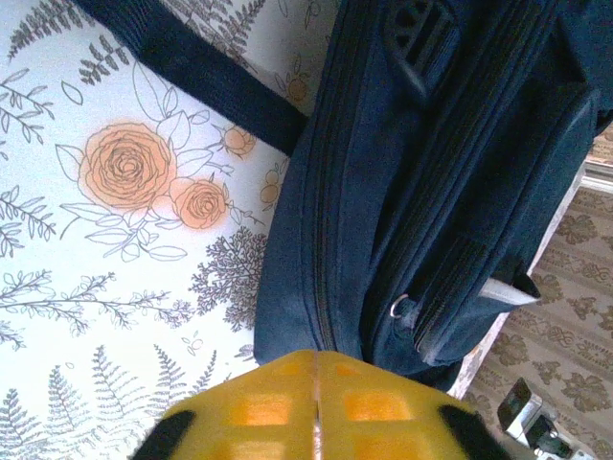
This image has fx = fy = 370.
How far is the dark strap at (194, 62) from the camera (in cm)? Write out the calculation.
Real size: about 2.5 cm
Edge pixels: (176, 86), (209, 43)
Size in the image = sqrt((209 - 176)^2 + (86 - 43)^2) = 54 px
Depth = focal length * real size / size in the image = 370 * 2.5 / 54 = 17.1 cm
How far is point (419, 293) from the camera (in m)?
0.17
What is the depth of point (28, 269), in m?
0.15
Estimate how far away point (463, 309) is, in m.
0.16
